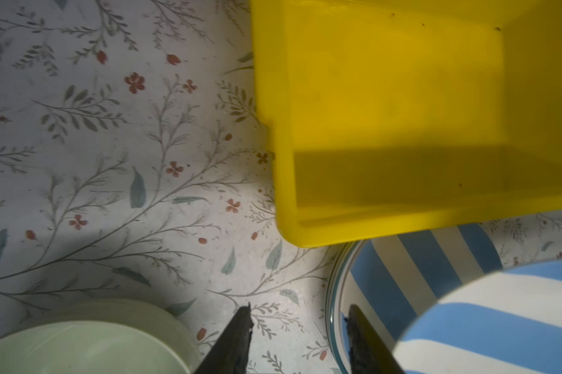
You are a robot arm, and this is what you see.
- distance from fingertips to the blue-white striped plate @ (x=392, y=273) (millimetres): 173
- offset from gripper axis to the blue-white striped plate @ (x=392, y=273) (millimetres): 103 right and 87 down
